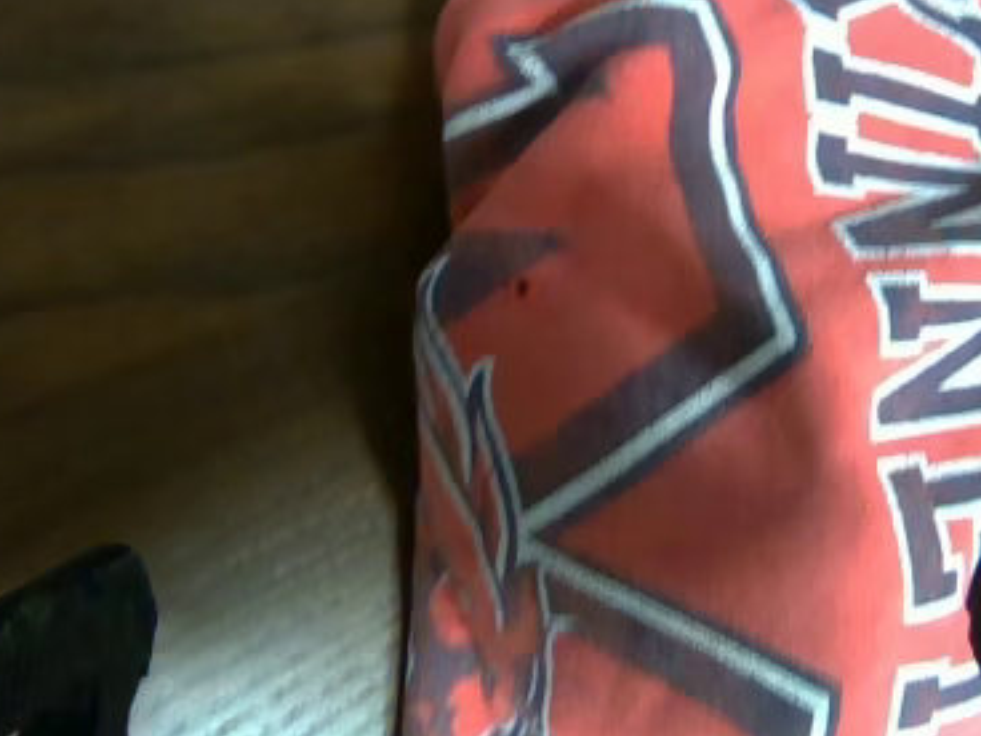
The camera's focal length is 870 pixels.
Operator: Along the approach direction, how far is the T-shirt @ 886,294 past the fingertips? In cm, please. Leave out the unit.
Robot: 3.7
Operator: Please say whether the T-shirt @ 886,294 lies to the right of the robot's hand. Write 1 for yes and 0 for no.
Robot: 1
